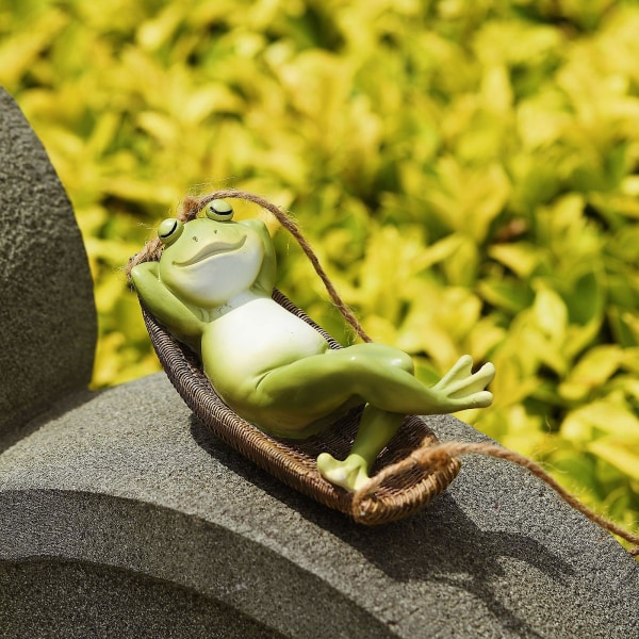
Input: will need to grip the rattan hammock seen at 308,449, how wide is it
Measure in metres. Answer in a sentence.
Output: In reality, the rattan hammock seen at 308,449 is 0.064 metres wide.
